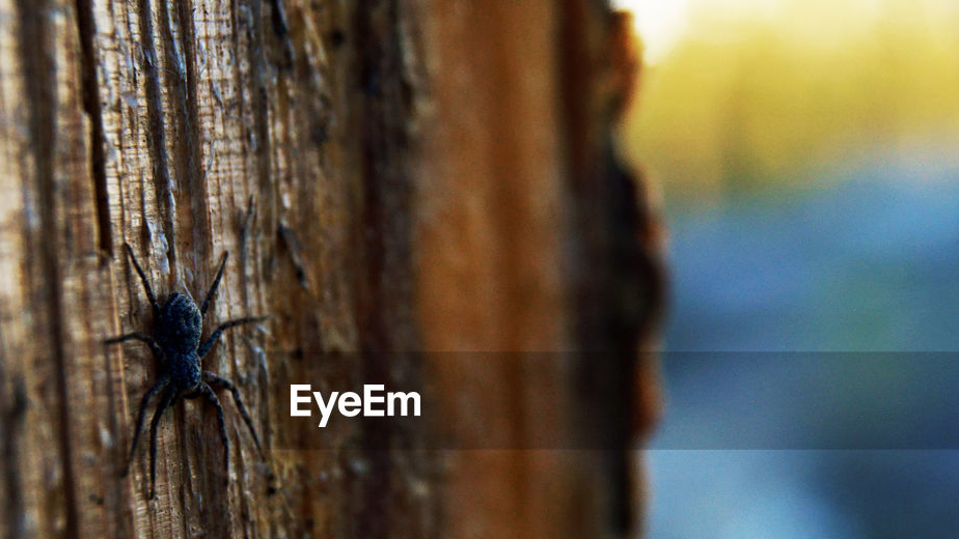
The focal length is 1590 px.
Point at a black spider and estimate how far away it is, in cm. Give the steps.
Location: (182, 363)
Endpoints: (153, 495), (182, 291)
Size in the image = sqrt((182 - 153)^2 + (495 - 291)^2) = 206 px
Physical size: about 1.5 cm
Depth = focal length * physical size / size in the image = 1590 * 1.5 / 206 = 11.6 cm
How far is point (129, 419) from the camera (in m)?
0.112
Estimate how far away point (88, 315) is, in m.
0.107
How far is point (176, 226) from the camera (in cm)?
11.7
